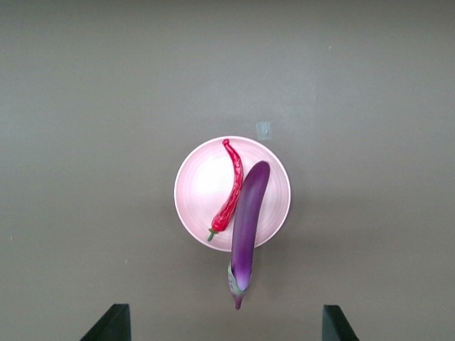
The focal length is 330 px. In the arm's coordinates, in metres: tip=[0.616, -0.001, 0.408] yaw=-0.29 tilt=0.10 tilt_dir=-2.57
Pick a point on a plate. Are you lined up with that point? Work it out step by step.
Plate: at (196, 180)
Where the gripper would land: (256, 191)
Error right in the picture ≈ -0.106 m
Error up in the picture ≈ 0.012 m
Picture right, in the arm's axes = (cos(yaw), sin(yaw)) = (cos(-0.29), sin(-0.29)) = (0.958, -0.286)
Picture up, in the arm's axes = (-sin(yaw), cos(yaw)) = (0.286, 0.958)
Move = error right × picture right + error up × picture up = -0.106 × (0.958, -0.286) + 0.012 × (0.286, 0.958) = (-0.098, 0.042) m
Target = tip + move = (0.616, -0.001) + (-0.098, 0.042) = (0.518, 0.041) m
Distance to move = √((-0.098)² + 0.042²) = 0.107 m
Lined up (within 0.02 m)? 0.107 ≥ 0.02, so no
